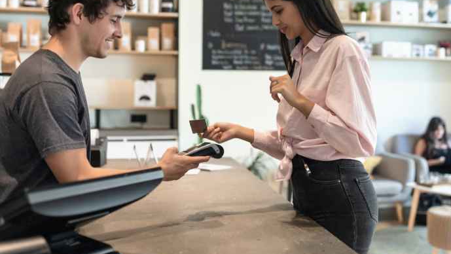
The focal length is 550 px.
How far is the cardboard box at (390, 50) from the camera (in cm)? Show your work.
Edges: (373, 49), (412, 50)
Real size ~ 39.5 cm
Size in pixels = sqrt((412 - 373)**2 + (50 - 49)**2) = 39 px
Depth = focal length * real size / size in pixels = 550 * 39.5 / 39 = 557.1 cm
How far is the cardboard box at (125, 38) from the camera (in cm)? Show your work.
Edges: (124, 20), (124, 51)
Real size ~ 27.7 cm
Size in pixels = 51 - 20 = 31 px
Depth = focal length * real size / size in pixels = 550 * 27.7 / 31 = 491.5 cm
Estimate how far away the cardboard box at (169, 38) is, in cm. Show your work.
Edges: (168, 22), (168, 50)
Real size ~ 26.0 cm
Size in pixels = 50 - 22 = 28 px
Depth = focal length * real size / size in pixels = 550 * 26.0 / 28 = 510.7 cm
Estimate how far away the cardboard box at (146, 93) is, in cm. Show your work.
Edges: (145, 80), (145, 107)
Real size ~ 24.1 cm
Size in pixels = 107 - 80 = 27 px
Depth = focal length * real size / size in pixels = 550 * 24.1 / 27 = 490.9 cm
